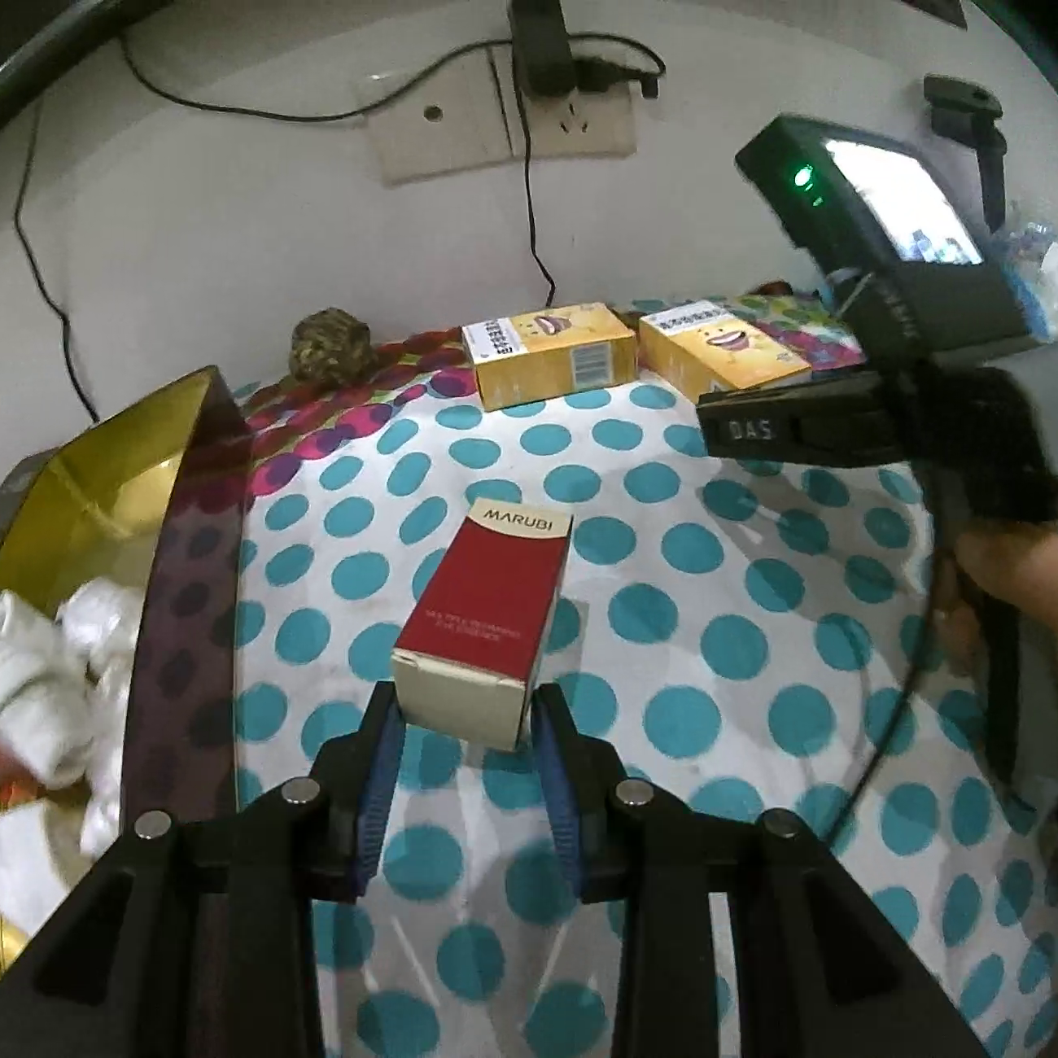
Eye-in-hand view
Q: For a two-finger grasp, how wide is the small red box? Answer in cm. Answer in a sentence.
A: To fit around the small red box, the fingers should spread 2.7 cm.
Q: Would you say the small red box or the gold tin tray is farther from the camera? Answer in a sentence.
A: Seen from the camera, of the small red box and the gold tin tray the further one is the gold tin tray.
Q: Give the true size of the small red box along its longest axis. Answer in cm. Answer in a sentence.
A: Tip to tip, the small red box measures about 5.8 cm.
